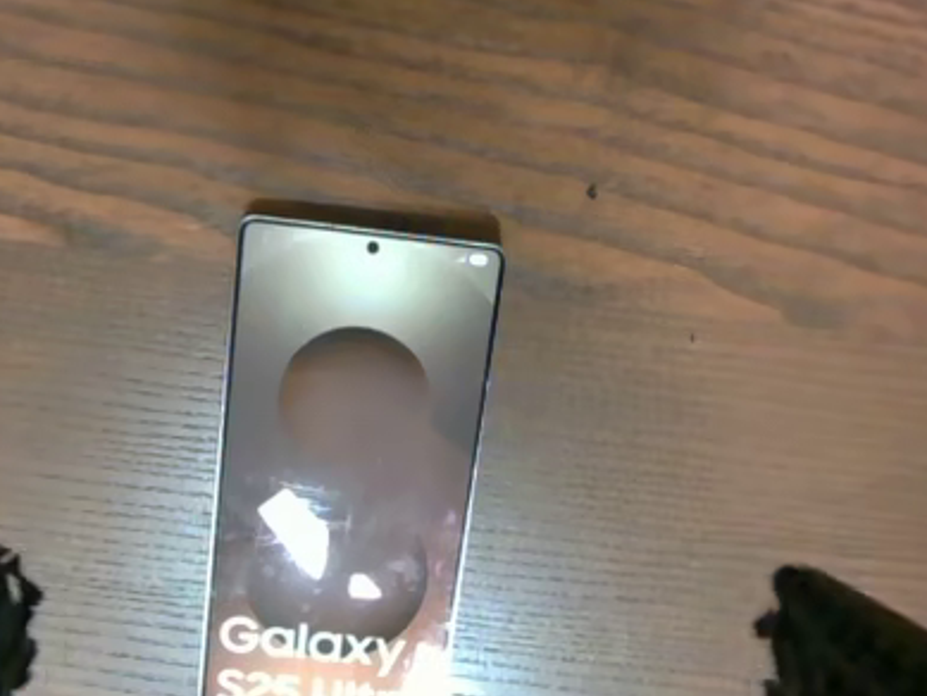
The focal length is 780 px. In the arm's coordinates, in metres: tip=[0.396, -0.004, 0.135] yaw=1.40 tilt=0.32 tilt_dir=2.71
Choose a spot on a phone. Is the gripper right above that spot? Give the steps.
Phone: at (363, 301)
Going straight down, the gripper lands at: (370, 382)
Offset right in the picture ≈ -0.002 m
Offset up in the picture ≈ 0.024 m
Picture right, in the arm's axes = (cos(yaw), sin(yaw)) = (cos(1.40), sin(1.40)) = (0.170, 0.985)
Picture up, in the arm's axes = (-sin(yaw), cos(yaw)) = (-0.985, 0.170)
Move = offset right × picture right + offset up × picture up = -0.002 × (0.170, 0.985) + 0.024 × (-0.985, 0.170) = (-0.024, 0.002) m
Goal = tip + move = (0.396, -0.004) + (-0.024, 0.002) = (0.372, -0.002) m
Distance to move = √((-0.024)² + 0.002²) = 0.024 m
Lined up (within 0.02 m)? 0.024 ≥ 0.02, so no
